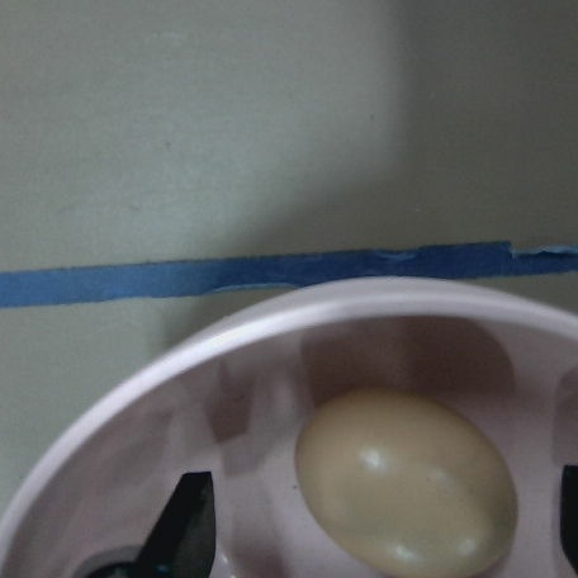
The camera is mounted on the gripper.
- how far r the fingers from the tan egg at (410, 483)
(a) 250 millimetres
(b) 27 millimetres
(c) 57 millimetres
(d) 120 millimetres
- b
